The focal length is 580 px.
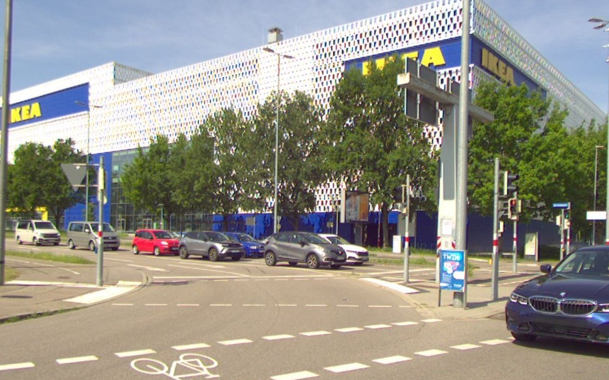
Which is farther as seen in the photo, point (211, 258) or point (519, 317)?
point (211, 258)

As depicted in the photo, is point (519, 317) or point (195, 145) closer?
point (519, 317)

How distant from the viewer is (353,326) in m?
9.50

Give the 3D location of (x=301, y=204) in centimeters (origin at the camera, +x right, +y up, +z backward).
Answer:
(-33, -148, -6101)

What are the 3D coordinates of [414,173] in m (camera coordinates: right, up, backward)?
(9.86, 1.42, -53.04)

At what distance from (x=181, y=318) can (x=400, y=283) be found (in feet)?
30.6

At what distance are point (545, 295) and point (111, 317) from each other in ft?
23.4

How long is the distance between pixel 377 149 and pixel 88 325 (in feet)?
156

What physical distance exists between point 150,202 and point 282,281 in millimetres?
62113

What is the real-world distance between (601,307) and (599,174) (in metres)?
55.1

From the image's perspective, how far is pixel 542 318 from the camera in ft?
25.4

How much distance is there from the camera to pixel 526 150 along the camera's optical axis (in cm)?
4931

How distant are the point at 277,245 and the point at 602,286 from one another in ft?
63.4

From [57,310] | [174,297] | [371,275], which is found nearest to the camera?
[57,310]

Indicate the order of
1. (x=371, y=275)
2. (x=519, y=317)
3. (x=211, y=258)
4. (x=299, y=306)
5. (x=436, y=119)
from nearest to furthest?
1. (x=519, y=317)
2. (x=299, y=306)
3. (x=436, y=119)
4. (x=371, y=275)
5. (x=211, y=258)

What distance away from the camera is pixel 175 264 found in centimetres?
2611

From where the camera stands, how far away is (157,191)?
76007 millimetres

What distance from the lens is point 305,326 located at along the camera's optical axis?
365 inches

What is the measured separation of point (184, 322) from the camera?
31.5 ft

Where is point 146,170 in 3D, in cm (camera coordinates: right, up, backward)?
(-2105, 255, -7643)

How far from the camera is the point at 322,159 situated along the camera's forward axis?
61.7m

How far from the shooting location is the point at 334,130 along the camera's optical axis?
198 feet

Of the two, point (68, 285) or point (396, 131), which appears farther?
point (396, 131)
